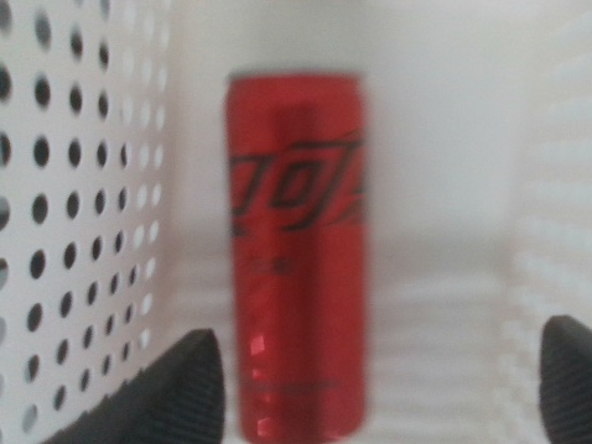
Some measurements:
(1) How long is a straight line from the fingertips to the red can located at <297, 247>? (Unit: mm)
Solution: Approximately 84mm
